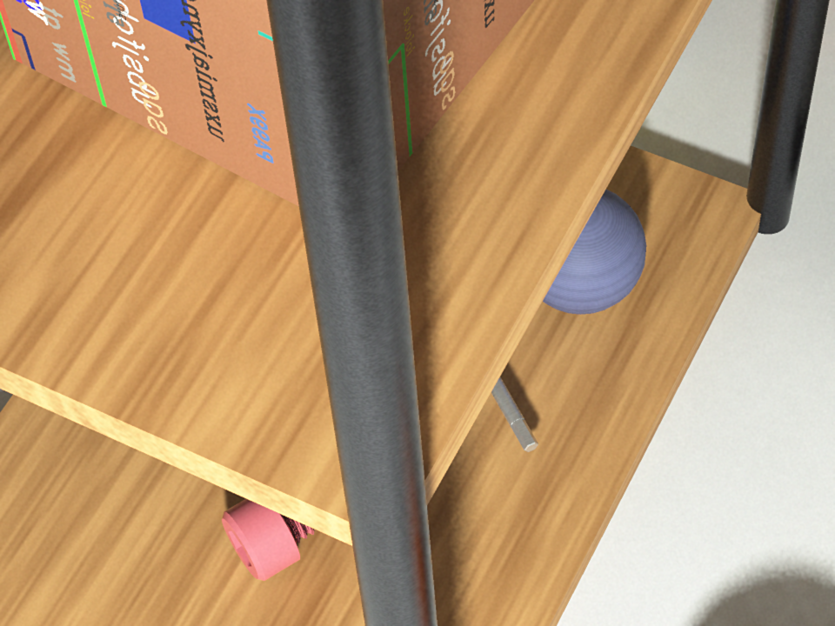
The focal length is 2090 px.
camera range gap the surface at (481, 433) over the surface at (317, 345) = 22.1 centimetres.
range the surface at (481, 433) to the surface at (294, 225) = 21.8 centimetres.
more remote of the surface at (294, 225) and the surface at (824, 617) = The surface at (824, 617).
